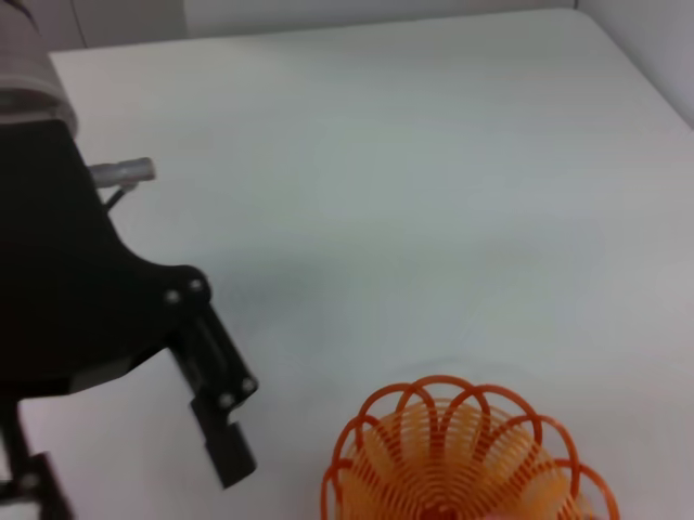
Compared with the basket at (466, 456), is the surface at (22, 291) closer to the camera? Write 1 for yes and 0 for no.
1
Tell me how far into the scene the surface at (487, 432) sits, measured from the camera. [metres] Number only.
0.323
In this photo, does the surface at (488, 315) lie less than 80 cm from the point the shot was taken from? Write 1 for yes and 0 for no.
1
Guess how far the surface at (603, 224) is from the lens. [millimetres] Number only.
465
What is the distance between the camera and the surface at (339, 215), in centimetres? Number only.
46.8
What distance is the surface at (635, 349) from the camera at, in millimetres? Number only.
393
